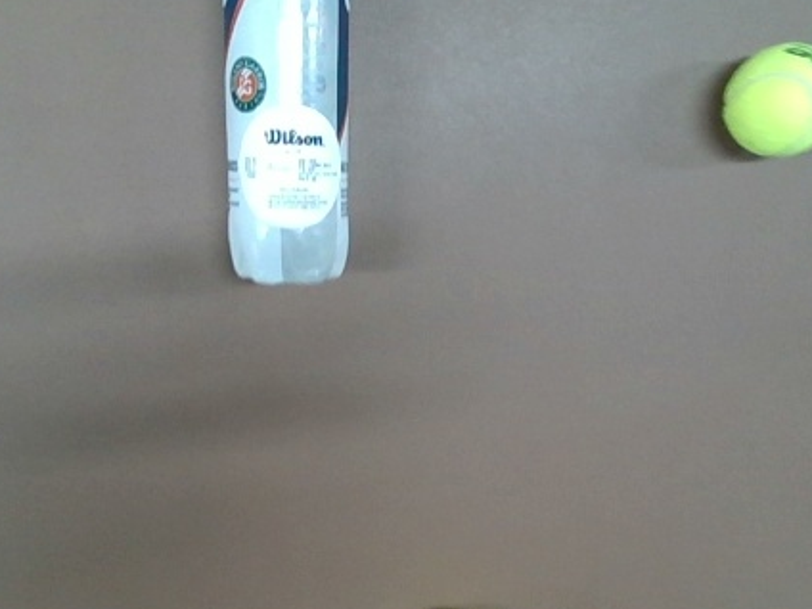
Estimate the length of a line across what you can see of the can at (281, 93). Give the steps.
Physical size ≈ 7.2 cm
Endpoints: (225, 93), (347, 93)
Size in the image = 347 - 225 = 122 px
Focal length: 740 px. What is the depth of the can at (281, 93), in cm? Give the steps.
Depth = focal length * physical size / size in the image = 740 * 7.2 / 122 = 43.7 cm
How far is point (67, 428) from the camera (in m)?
0.547
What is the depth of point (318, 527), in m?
0.573
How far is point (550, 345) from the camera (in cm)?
53.3
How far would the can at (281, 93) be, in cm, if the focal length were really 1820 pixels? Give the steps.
Depth = focal length * physical size / size in the image = 1820 * 7.2 / 122 = 107.4 cm
